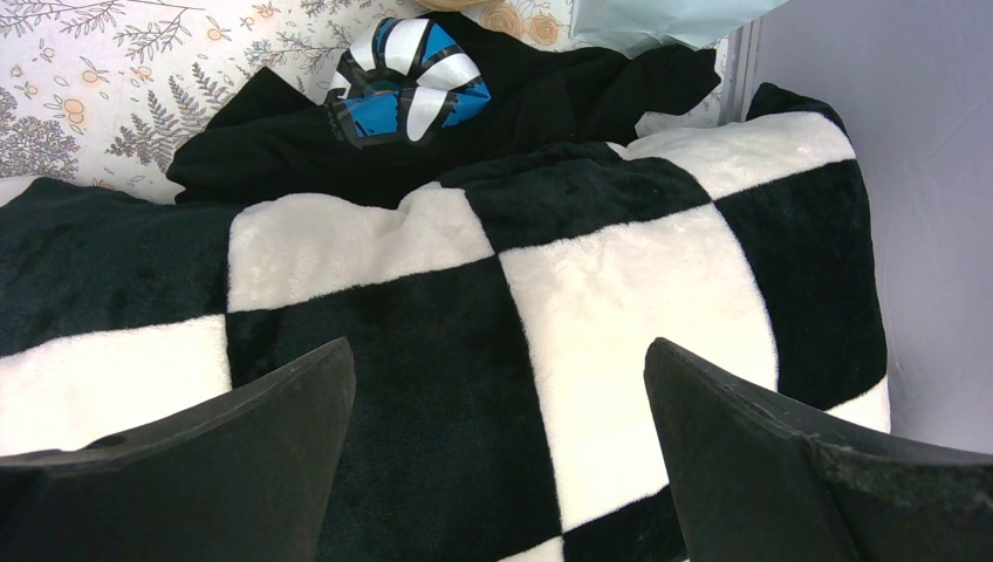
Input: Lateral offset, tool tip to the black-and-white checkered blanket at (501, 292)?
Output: Right 0.1 cm.
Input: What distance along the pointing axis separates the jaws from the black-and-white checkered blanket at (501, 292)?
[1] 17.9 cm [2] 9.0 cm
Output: 2
